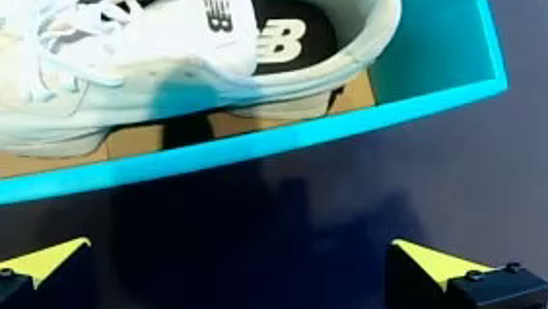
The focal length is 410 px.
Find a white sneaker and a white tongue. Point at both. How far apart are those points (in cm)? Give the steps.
White sneaker: at (57, 67), depth ≈ 18.2 cm
White tongue: at (205, 20), depth ≈ 19.4 cm
Gap in the image plane ≈ 7.4 cm
Depth gap = 19.4 − 18.2 = 1.2 cm
Distance = √(gap in the image plane² + depth gap²) = √(7.4² + 1.2²) = 7.5 cm
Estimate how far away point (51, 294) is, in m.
0.081
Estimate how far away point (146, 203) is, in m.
0.277
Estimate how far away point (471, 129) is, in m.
0.347
